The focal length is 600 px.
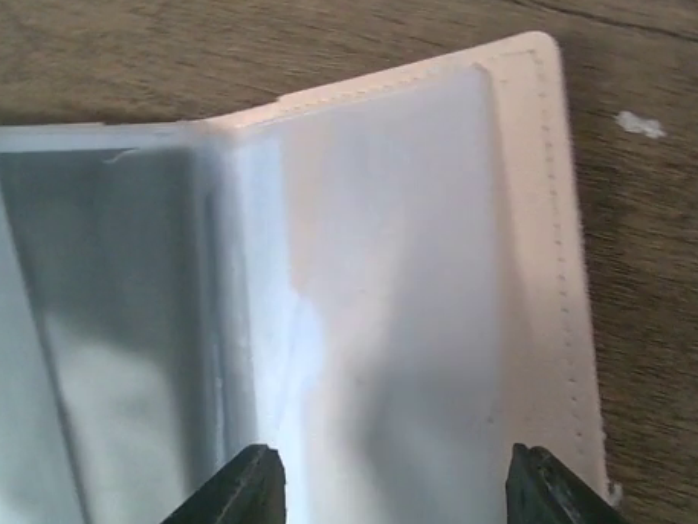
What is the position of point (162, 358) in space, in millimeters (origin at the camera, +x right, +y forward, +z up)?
(-38, 125, -20)

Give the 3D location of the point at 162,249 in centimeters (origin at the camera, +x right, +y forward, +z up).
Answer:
(-3.9, 12.7, 0.3)

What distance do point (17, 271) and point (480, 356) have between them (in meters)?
0.092

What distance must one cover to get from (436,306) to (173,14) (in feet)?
0.314

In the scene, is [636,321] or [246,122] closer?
[636,321]

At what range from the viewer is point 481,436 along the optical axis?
107 mm

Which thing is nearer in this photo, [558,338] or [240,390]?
[558,338]

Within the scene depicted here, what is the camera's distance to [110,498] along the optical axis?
122 millimetres

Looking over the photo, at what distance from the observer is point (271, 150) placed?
0.130 m

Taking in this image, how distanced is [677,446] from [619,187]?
0.052 metres

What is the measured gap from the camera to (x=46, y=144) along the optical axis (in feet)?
0.414

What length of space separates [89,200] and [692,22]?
5.05 inches

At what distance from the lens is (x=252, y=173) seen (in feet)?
0.433

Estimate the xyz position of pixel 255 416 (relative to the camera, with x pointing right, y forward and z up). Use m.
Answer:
(-0.019, 0.126, -0.032)

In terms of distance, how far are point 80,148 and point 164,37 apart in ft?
0.123

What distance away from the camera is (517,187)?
108mm

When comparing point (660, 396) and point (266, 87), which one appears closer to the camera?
point (660, 396)

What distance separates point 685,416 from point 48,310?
0.418 feet

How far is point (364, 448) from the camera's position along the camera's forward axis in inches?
4.56

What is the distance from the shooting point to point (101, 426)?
0.123 m

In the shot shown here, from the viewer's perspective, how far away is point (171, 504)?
0.123 metres
